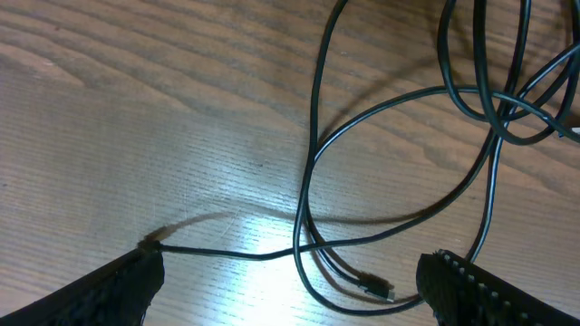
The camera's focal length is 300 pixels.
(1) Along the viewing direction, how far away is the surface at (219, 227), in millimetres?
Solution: 228
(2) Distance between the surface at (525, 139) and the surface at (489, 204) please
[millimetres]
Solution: 53
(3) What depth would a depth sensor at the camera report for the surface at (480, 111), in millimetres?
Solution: 202
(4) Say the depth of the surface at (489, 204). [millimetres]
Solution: 218
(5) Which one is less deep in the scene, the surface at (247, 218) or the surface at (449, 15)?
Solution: surface at (449, 15)
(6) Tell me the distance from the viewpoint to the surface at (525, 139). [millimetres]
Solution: 193
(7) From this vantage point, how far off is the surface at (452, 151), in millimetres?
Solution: 209
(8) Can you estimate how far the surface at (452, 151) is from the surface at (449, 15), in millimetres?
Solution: 90
